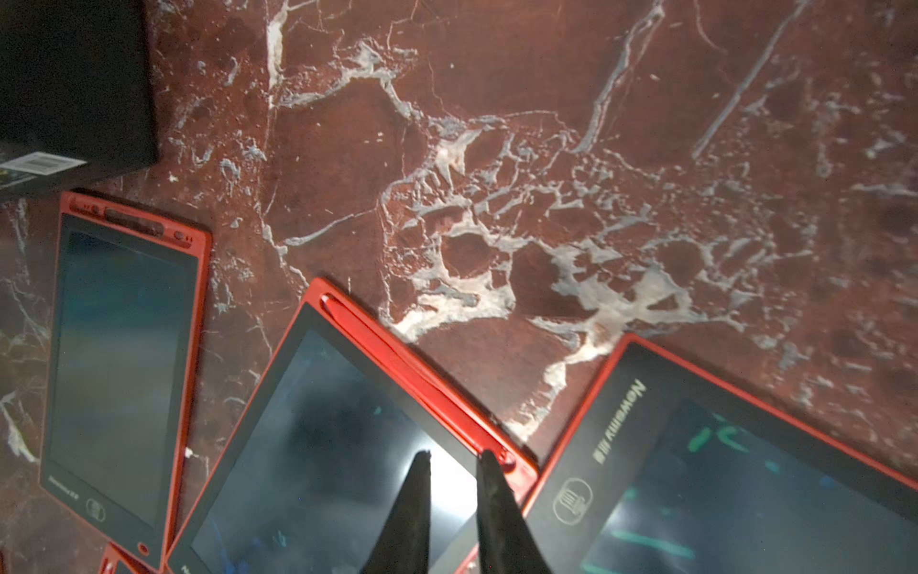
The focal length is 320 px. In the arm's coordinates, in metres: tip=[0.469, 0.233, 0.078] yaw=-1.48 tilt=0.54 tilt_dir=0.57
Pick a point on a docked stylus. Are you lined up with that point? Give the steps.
Docked stylus: pixel (413, 378)
Where the gripper would land: (486, 398)
Offset right in the picture ≈ -0.037 m
Offset up in the picture ≈ 0.006 m
Picture right, in the arm's axes = (cos(yaw), sin(yaw)) = (cos(-1.48), sin(-1.48)) = (0.091, -0.996)
Picture up, in the arm's axes = (-sin(yaw), cos(yaw)) = (0.996, 0.091)
Move = offset right × picture right + offset up × picture up = -0.037 × (0.091, -0.996) + 0.006 × (0.996, 0.091) = (0.003, 0.037) m
Target = tip + move = (0.469, 0.233) + (0.003, 0.037) = (0.472, 0.270) m
Length of the move = √(0.003² + 0.037²) = 0.037 m
Lined up (within 0.02 m)? 0.037 ≥ 0.02, so no
